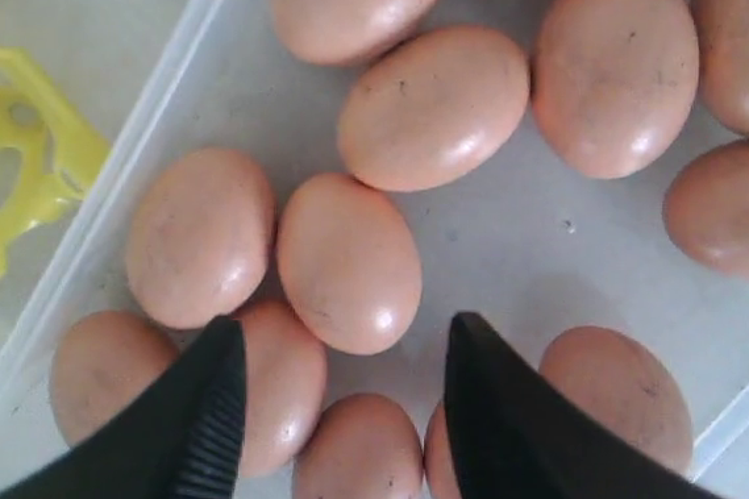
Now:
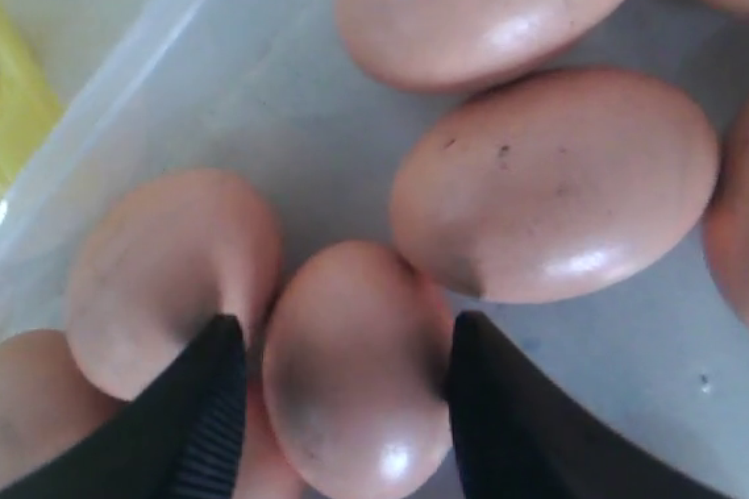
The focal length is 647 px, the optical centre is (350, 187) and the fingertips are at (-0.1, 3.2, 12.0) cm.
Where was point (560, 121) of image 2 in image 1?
[429, 61]
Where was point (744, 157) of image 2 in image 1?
[540, 60]
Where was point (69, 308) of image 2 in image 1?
[136, 268]
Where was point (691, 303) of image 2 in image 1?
[540, 167]
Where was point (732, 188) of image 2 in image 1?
[539, 83]
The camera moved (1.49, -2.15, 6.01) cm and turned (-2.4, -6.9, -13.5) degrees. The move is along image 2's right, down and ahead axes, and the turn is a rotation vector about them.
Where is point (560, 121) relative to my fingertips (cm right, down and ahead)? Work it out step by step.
In image 1: (429, 61)
Lens distortion: small
Without the rotation = (429, 61) rotated by (2.4, 6.9, 13.5) degrees = (542, 61)
Shift in y = 61 - 121 = -60 px
Pixels from centre = 61 - 187 = -126 px
Depth = (focal length * move down - pixels from centre * move ahead) / shift = (647 * (-2.15) - (-126) * 6.01) / (-60) = (-1391.05 - (-757.26)) / (-60) = -633.79 / (-60) = 10.6 cm
Right of the camera = (x - centre x) * depth / focal length = (560 - 350) * 10.6 / 647 = 3.4 cm
Down from the camera = (y - centre y) * depth / focal length = (121 - 187) * 10.6 / 647 = -1.1 cm
Offset = (right, down, depth) - fingertips = (3.4, -1.1, 10.6) - (-0.1, 3.2, 12.0) = (3.5, -4.3, -1.4) cm
Between the fingers? no
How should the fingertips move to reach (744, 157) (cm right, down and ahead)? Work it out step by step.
In image 1: (540, 60)
Lens distortion: small
Without the rotation = (540, 60) rotated by (2.4, 6.9, 13.5) degrees = (659, 85)
Shift in x = 659 - 744 = -85 px
Pixels from centre = 659 - 350 = 309 px
Depth = (focal length * move right - pixels from centre * move ahead) / shift = (647 * 1.49 - 309 * 6.01) / (-85) = (964.03 - 1857.09) / (-85) = -893.06 / (-85) = 10.5 cm
Right of the camera = (x - centre x) * depth / focal length = (744 - 350) * 10.5 / 647 = 6.4 cm
Down from the camera = (y - centre y) * depth / focal length = (157 - 187) * 10.5 / 647 = -0.5 cm
Offset = (right, down, depth) - fingertips = (6.4, -0.5, 10.5) - (-0.1, 3.2, 12.0) = (6.5, -3.7, -1.5) cm
Between the fingers? no
